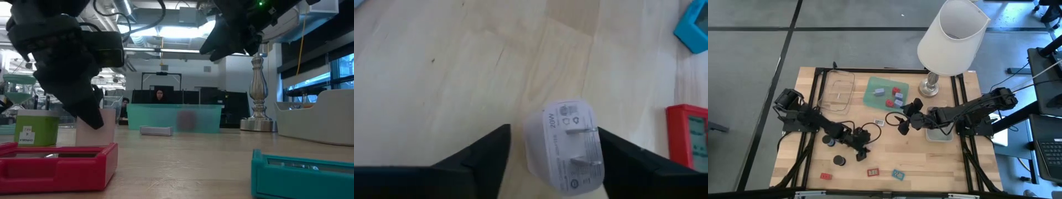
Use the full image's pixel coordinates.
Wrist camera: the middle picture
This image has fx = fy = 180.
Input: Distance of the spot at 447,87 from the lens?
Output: 11.2 cm.
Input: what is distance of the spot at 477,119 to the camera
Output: 11.3 cm.
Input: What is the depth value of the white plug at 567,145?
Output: 7.9 cm.
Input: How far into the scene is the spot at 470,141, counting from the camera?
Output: 10.9 cm.
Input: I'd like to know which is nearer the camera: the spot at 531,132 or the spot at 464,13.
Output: The spot at 531,132.
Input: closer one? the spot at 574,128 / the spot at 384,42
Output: The spot at 574,128.
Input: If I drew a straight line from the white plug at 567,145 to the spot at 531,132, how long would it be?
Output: 2.6 cm.
